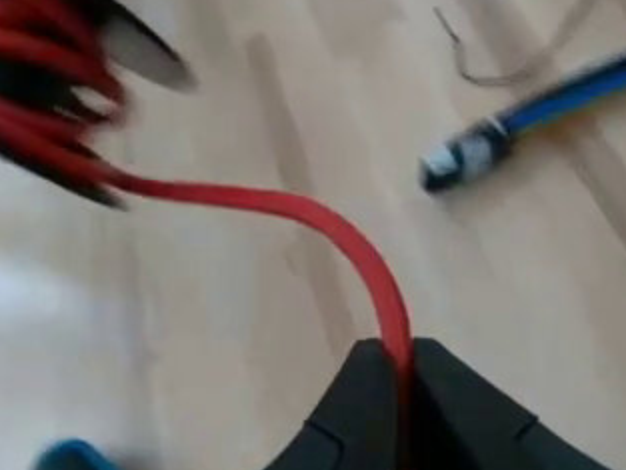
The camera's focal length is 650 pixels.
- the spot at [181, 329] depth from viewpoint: 31 cm.
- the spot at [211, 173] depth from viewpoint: 35 cm.
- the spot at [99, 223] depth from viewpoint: 38 cm.
